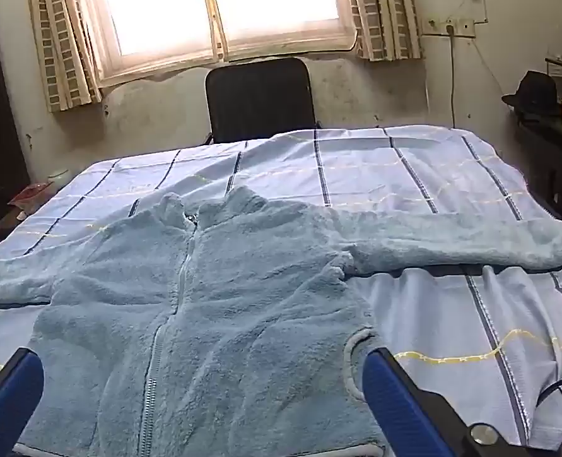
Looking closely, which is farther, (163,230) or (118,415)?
(163,230)

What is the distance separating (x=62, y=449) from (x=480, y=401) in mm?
313

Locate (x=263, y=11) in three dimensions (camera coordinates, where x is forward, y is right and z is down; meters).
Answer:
(1.396, -0.031, -0.871)

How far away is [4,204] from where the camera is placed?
150.4 centimetres

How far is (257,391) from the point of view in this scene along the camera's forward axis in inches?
9.73

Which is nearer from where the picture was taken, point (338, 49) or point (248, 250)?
point (248, 250)

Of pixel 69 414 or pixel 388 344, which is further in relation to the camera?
pixel 388 344

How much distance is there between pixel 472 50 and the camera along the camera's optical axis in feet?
4.488

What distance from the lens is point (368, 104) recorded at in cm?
150.6

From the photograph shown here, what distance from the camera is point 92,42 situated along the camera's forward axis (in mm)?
1389

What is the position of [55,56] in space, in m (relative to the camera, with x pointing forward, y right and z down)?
(1.283, -0.886, -0.729)

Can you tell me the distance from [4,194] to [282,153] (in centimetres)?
148.7

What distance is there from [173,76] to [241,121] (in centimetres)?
35.0

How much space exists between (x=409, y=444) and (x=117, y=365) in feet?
0.869

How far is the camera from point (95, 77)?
4.677 feet

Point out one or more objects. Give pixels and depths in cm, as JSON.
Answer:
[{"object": "jacket", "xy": [207, 324], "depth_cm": 32.7}]

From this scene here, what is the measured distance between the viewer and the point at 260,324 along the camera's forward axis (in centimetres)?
30.4

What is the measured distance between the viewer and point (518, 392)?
0.240 metres
